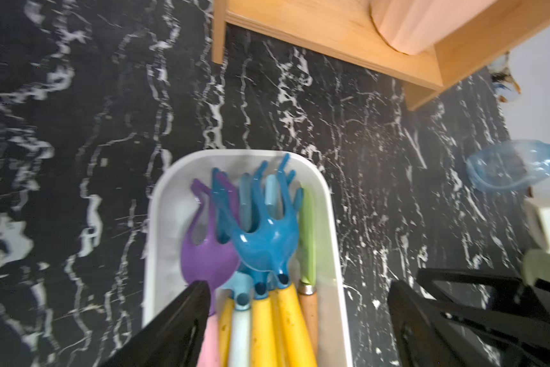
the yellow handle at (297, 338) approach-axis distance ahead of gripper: 1.8 in
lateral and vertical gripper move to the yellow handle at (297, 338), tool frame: left 0.1 in and down 4.8 in
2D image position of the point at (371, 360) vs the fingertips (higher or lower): lower
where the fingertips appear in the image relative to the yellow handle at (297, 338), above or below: above
